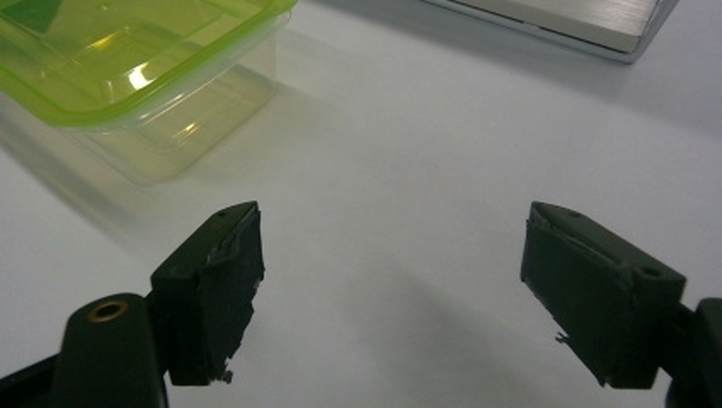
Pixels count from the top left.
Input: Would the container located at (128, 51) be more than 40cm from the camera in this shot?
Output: no
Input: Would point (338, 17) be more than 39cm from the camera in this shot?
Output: no
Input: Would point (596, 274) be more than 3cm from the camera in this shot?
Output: yes
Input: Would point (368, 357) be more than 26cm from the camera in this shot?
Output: no
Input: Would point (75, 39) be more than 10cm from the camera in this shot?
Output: yes
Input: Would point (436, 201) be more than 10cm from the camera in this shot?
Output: yes
